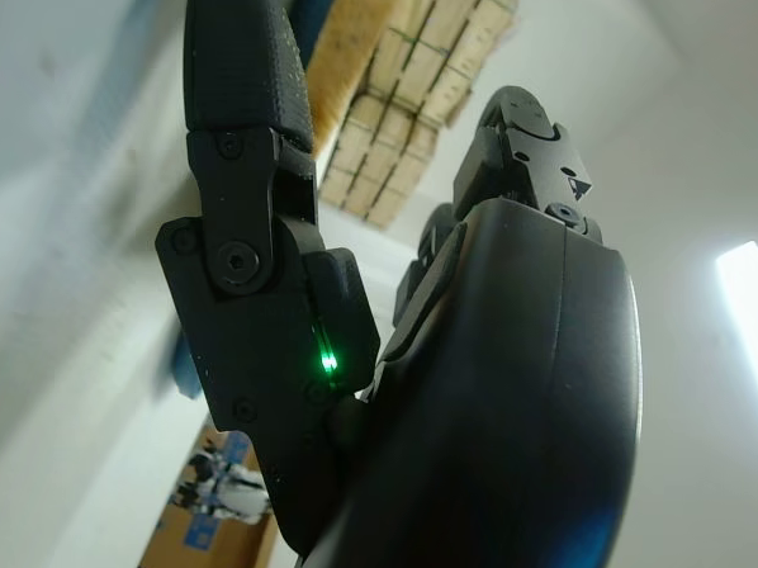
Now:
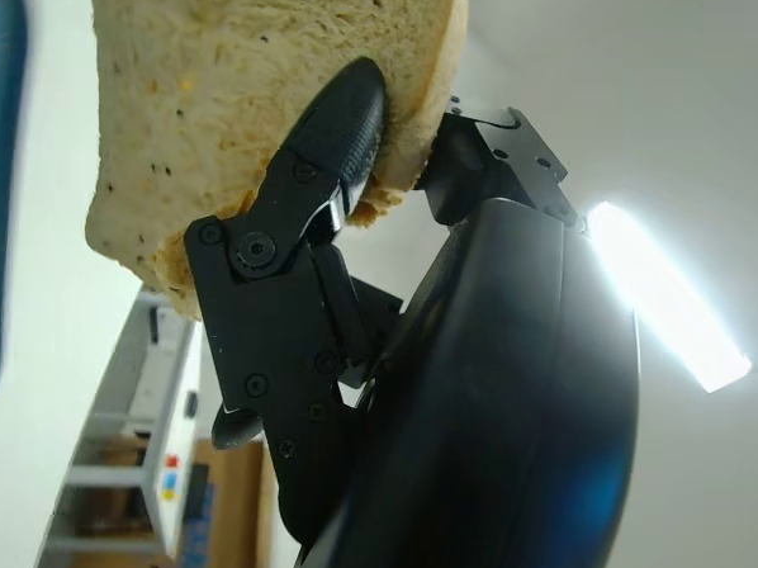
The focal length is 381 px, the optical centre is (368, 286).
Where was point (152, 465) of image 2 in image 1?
hidden
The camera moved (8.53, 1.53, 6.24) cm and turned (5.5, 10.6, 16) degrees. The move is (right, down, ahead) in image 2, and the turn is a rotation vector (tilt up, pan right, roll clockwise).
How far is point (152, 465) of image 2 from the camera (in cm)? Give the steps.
Same point in image 1: hidden, so can't triangulate
Estimated depth ≈ 117.4 cm
